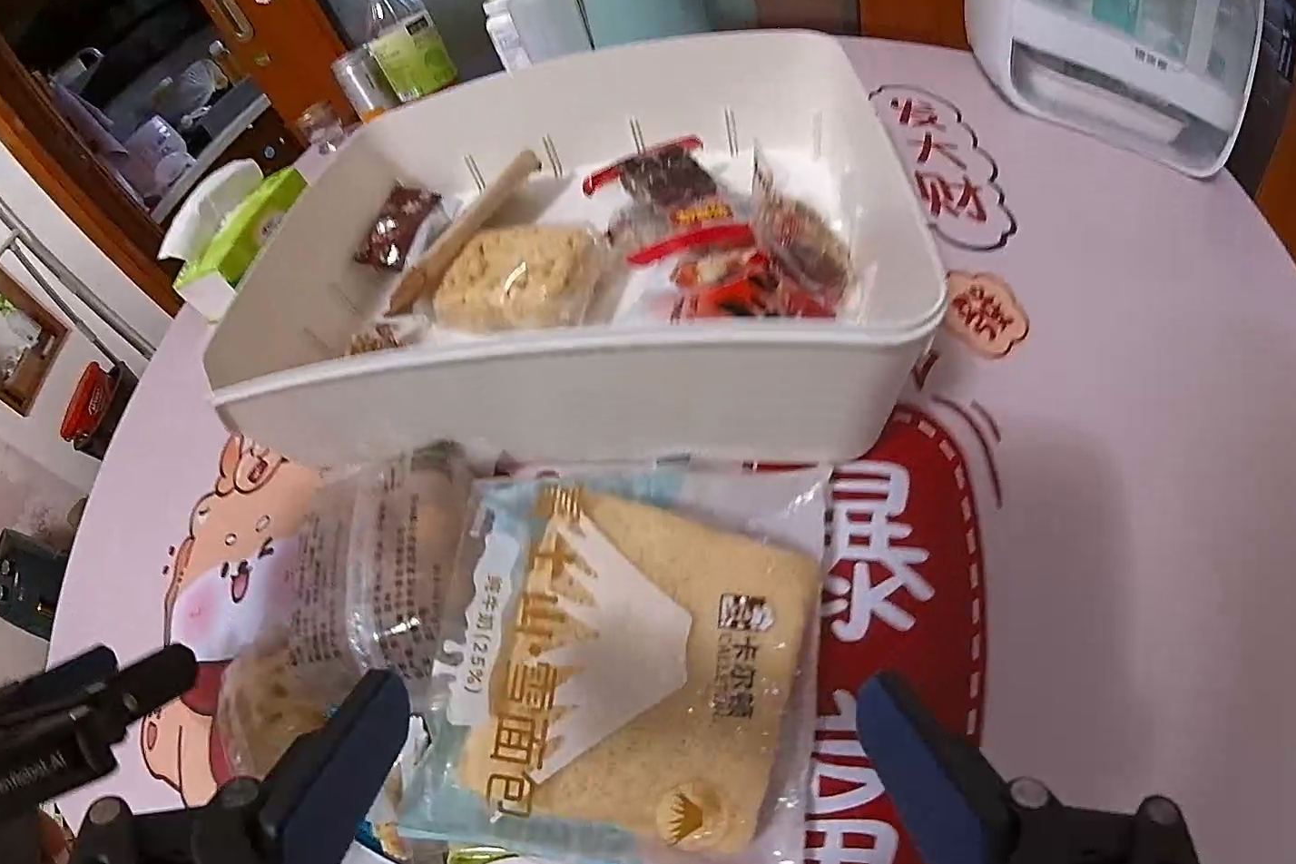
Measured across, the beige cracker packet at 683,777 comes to 0.086m.
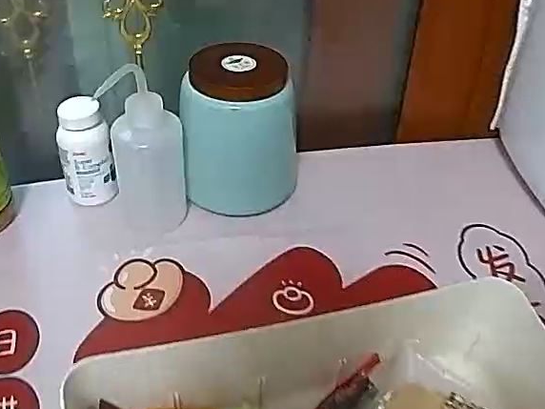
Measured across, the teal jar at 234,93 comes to 0.096m.
